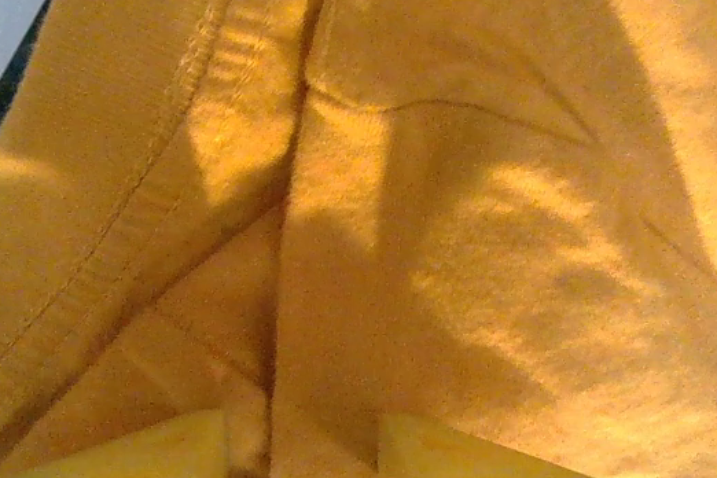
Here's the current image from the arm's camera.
Query: What is the projected distance from the fingertips to the cloth @ column 333, row 168 along the approach direction? (Unit: centimeters) Number only.
Result: 1.4
Query: Distance and direction, both horizontal and vertical, from the gripper's aim to the cloth @ column 333, row 168? (Unit: centimeters)
Result: 0.4 to the right / 4.4 up
